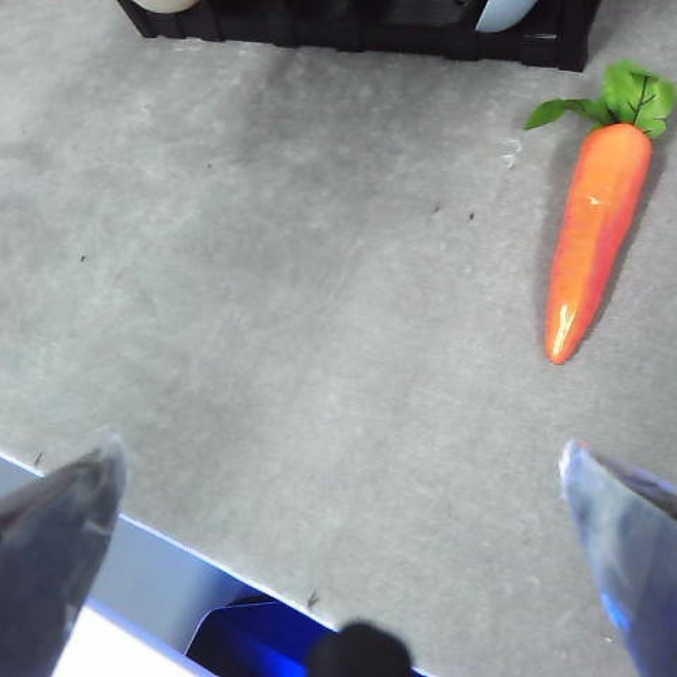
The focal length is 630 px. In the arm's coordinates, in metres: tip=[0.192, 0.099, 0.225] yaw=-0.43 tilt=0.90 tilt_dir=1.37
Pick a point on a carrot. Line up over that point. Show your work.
Carrot: at (631, 112)
Going straight down, the gripper lands at: (462, 589)
Offset right in the picture ~ 0.122 m
Offset up in the picture ~ 0.255 m
Picture right, in the arm's axes = (cos(yaw), sin(yaw)) = (cos(-0.43), sin(-0.43)) = (0.909, -0.417)
Picture up, in the arm's axes = (-sin(yaw), cos(yaw)) = (0.417, 0.909)
Move = offset right * picture right + offset up * picture up = 0.122 * (0.909, -0.417) + 0.255 * (0.417, 0.909) = (0.217, 0.181) m
New position = tip + move = (0.192, 0.099) + (0.217, 0.181) = (0.409, 0.280) m
Length of the move = sqrt(0.217**2 + 0.181**2) = 0.283 m
Lined up before moving (within 0.02 m)? 0.283 >= 0.02, so no
